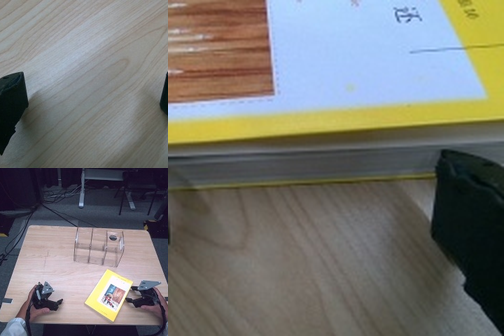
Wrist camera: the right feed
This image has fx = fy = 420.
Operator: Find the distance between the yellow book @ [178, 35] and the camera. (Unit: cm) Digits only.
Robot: 10.2
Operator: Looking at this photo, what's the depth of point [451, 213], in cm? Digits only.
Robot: 8.8
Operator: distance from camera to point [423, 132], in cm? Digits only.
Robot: 10.2
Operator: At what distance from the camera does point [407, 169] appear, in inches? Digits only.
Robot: 4.4
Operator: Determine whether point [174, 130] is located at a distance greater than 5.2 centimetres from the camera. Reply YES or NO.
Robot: YES
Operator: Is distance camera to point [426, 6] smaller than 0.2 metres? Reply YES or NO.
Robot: YES
